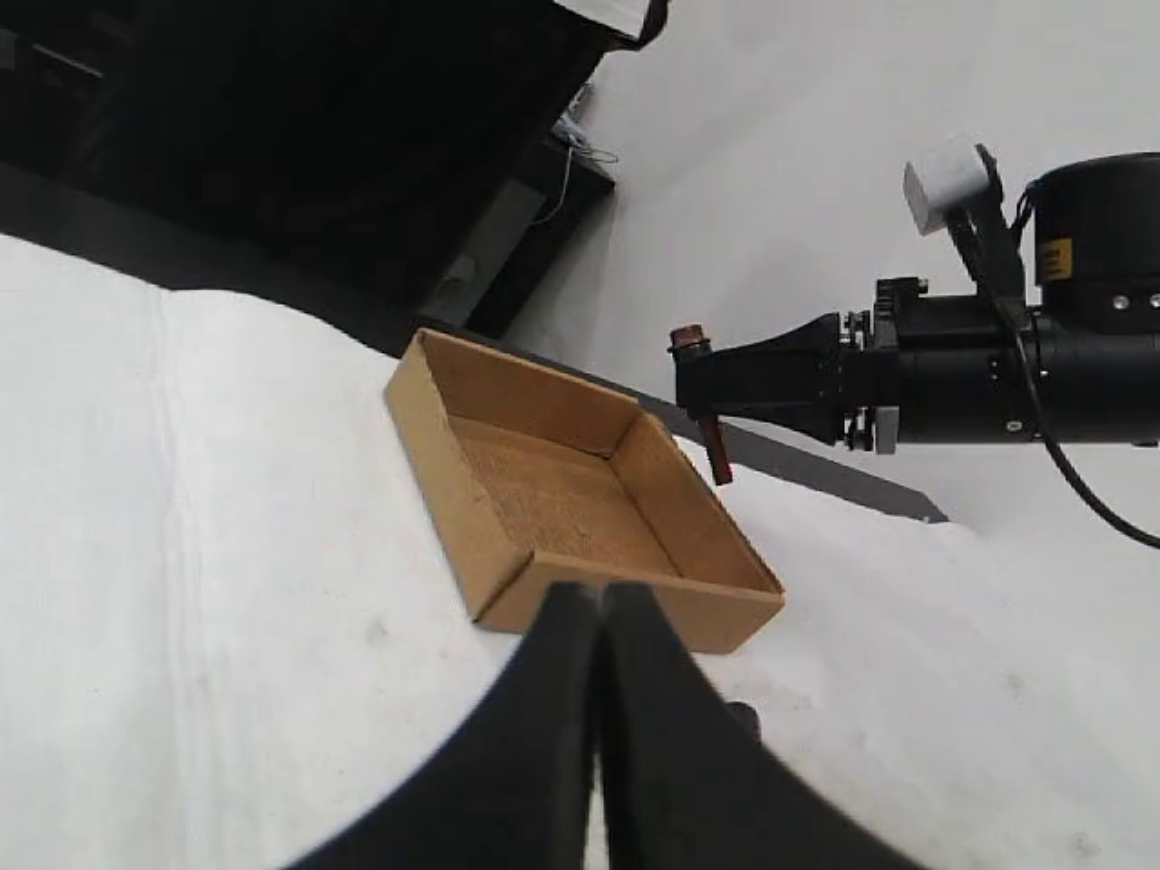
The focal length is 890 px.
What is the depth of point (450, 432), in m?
0.375
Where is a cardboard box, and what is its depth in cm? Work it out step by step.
Pixel: (550, 479)
Opposite edges: (412, 463), (777, 580)
Span in the image = √((777 − 412)² + (580 − 463)²) = 383 px
True span ≈ 18.2 cm
Distance from the camera = focal length × true span ÷ span in the image = 890 × 18.2 ÷ 383 = 42.3 cm
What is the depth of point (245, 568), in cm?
29.5
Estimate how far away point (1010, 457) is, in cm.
85.2
